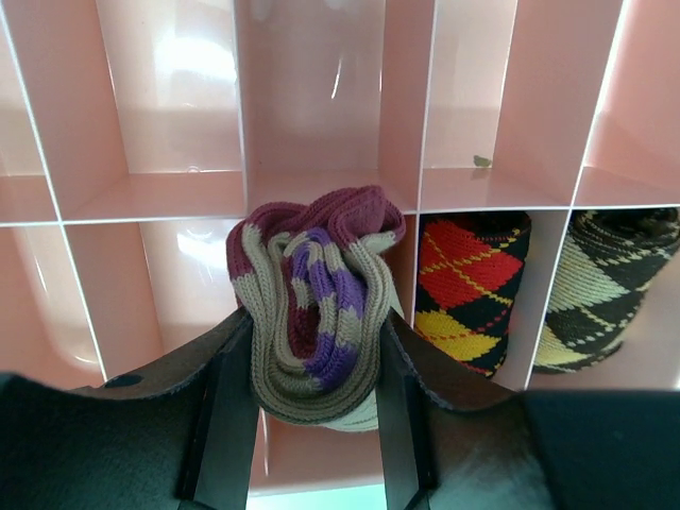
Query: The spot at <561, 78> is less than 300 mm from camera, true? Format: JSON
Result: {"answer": true}
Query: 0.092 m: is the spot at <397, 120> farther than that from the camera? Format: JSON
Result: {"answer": true}
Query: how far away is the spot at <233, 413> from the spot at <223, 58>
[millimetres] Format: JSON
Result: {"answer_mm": 152}
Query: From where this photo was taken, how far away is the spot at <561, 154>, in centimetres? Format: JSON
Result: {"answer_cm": 16.0}
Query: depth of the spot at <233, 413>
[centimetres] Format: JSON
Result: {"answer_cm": 8.9}
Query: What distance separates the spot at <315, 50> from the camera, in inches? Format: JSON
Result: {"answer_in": 7.2}
